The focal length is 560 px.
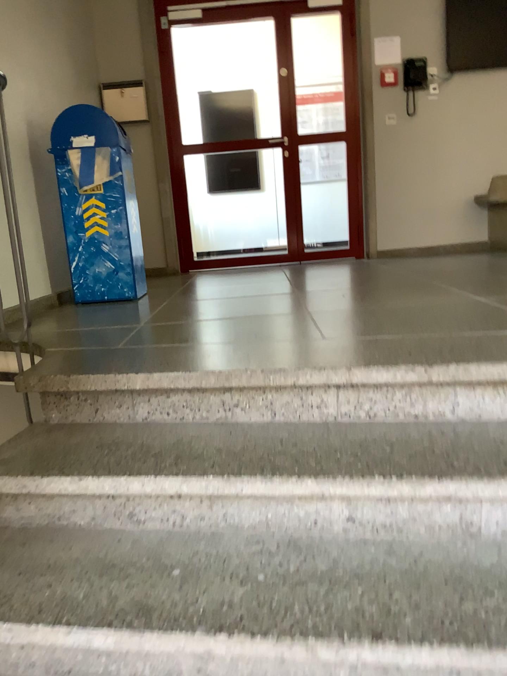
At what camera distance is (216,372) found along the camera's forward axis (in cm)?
156

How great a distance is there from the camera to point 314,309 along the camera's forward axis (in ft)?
7.80

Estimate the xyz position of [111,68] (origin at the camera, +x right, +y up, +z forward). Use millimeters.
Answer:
(-1187, 2198, 4695)

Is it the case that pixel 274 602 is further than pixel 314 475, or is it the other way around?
pixel 314 475

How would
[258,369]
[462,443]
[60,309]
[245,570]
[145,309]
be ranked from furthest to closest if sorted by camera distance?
[60,309] > [145,309] > [258,369] > [462,443] > [245,570]

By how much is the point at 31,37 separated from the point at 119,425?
262cm

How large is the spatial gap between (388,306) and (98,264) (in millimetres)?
1703

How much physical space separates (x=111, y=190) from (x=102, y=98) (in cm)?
207

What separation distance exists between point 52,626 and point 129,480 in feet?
1.10

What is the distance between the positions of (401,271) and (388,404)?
209 centimetres

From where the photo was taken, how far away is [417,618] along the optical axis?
1036mm

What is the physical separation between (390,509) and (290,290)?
1833 millimetres

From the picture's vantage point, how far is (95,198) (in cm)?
313

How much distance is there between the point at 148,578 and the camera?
3.93 feet

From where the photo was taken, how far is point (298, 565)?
120cm

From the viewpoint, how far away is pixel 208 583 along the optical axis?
1.16 meters

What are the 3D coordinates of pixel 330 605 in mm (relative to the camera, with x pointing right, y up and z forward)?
(150, -528, 1078)

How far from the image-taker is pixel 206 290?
3.30 m

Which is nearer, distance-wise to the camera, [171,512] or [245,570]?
[245,570]

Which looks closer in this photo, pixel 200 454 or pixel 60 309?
pixel 200 454

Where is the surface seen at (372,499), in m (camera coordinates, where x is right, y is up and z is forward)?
(0.27, -0.38, 1.26)

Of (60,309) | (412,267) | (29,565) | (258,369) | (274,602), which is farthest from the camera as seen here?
(412,267)

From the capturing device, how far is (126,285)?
3.21 m
